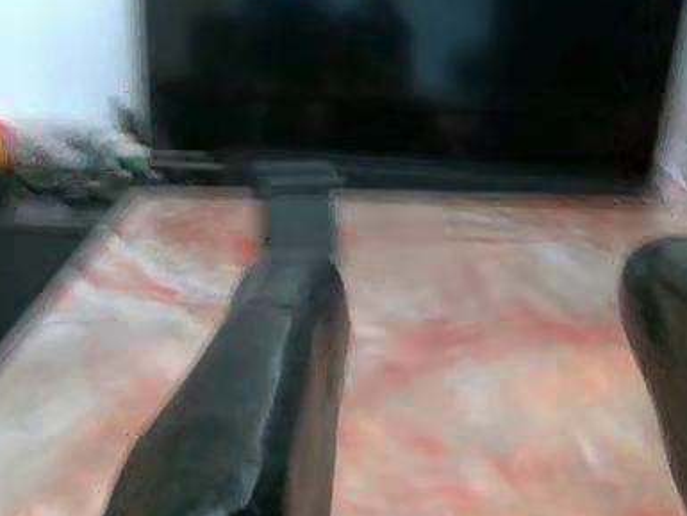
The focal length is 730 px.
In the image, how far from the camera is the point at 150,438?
66 millimetres

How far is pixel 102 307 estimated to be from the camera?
1.742 feet

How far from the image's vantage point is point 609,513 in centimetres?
32.6

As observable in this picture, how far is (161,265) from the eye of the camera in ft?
2.059

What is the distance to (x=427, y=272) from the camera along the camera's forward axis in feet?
2.081

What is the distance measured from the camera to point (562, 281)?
631 millimetres

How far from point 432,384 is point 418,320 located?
0.097 metres

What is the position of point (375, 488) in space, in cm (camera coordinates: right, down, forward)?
(1.5, 11.2, 34.1)

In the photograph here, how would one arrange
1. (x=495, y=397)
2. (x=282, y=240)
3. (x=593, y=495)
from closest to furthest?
(x=593, y=495) → (x=495, y=397) → (x=282, y=240)

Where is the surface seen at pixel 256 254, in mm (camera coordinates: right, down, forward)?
(-81, -4, 667)

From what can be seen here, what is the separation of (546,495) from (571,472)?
26 mm

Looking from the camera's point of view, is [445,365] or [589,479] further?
[445,365]

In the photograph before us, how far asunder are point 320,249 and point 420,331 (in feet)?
0.550

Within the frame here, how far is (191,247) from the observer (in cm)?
68.1

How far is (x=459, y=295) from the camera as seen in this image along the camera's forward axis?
0.584 meters

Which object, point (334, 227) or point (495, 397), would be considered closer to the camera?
point (495, 397)

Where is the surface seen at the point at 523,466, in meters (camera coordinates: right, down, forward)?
(0.093, 0.108, 0.360)

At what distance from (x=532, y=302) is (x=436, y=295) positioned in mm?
79

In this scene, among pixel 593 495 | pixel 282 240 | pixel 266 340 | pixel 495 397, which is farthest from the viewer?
pixel 282 240

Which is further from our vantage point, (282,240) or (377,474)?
(282,240)

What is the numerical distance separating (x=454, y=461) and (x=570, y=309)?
0.247 metres

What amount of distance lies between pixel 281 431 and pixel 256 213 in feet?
2.480

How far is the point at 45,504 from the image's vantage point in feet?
1.062
